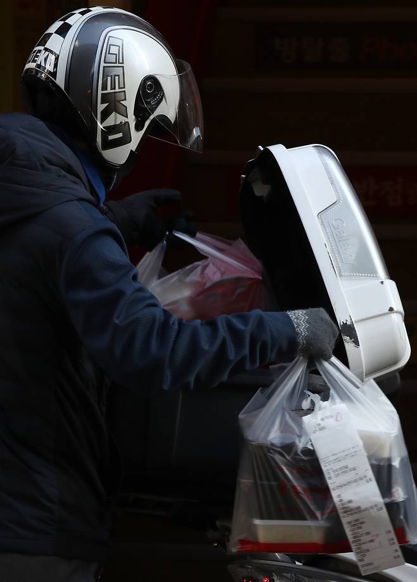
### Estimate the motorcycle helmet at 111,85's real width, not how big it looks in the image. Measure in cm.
23.1

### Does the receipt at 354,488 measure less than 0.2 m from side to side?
yes

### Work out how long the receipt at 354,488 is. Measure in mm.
281

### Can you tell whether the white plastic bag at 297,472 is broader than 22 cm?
yes

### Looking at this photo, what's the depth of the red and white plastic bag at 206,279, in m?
2.452

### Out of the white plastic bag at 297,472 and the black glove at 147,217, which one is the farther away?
black glove

